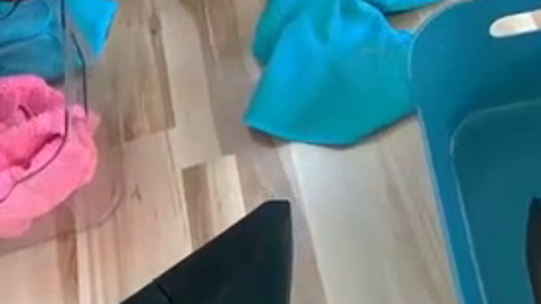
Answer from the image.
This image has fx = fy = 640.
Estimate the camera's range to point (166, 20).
Looks like 60.3cm.

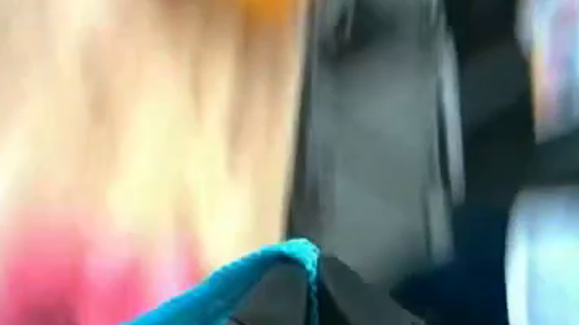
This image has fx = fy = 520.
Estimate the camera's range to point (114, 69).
Looks like 54.3cm.

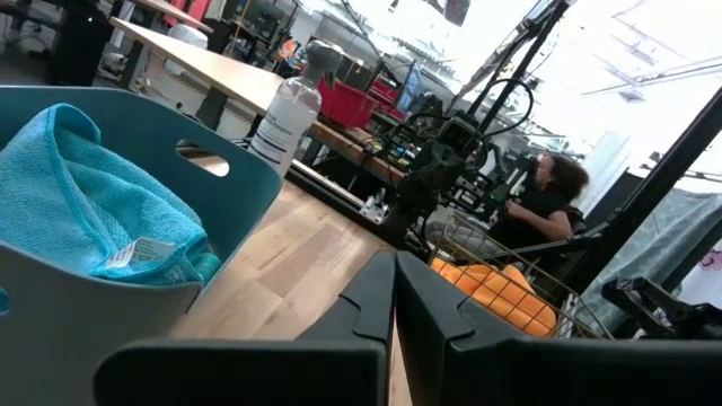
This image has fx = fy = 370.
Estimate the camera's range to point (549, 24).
Looks like 185.7cm.

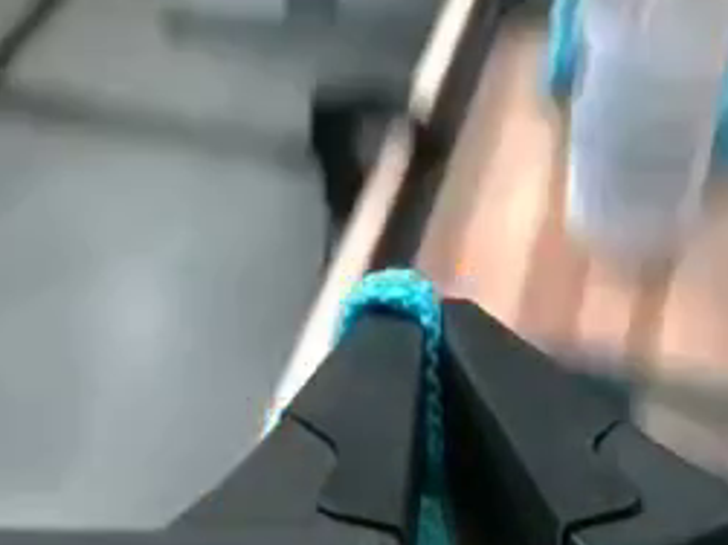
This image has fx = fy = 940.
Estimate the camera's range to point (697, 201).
Looks like 50.6cm.

